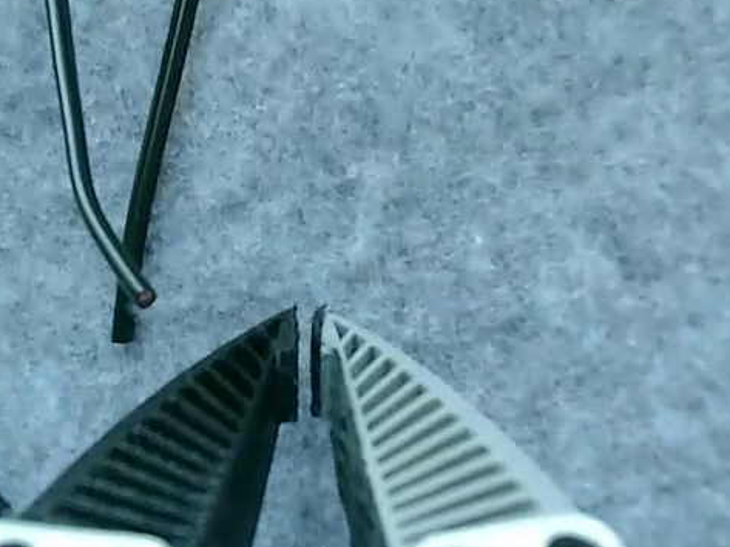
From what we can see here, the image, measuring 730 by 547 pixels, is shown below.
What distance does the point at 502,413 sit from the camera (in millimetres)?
124

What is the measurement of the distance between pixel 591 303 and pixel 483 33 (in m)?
0.049

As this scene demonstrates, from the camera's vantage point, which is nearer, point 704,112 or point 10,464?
point 704,112

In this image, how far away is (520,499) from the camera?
0.085 metres

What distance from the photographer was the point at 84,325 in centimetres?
14.0

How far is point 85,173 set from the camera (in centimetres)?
13.3

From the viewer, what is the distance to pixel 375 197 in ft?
0.412

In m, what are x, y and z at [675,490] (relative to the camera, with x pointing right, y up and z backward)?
(0.050, -0.035, -0.118)

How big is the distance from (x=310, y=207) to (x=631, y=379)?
62 mm

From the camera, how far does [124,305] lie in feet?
0.450

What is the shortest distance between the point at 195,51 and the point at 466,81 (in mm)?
52

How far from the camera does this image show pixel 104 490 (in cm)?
8.7

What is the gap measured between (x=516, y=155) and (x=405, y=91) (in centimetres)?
2.2

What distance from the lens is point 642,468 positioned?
0.391 feet

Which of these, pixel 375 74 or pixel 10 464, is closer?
pixel 375 74

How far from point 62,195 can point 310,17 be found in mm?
62

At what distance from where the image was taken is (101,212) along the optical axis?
0.132 meters

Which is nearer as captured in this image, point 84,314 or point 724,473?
point 724,473

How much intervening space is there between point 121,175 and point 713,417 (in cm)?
11.4

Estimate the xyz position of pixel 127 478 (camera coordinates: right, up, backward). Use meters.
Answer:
(-0.031, -0.026, -0.090)

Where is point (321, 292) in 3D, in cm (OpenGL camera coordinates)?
(-0.8, -0.4, -12.9)
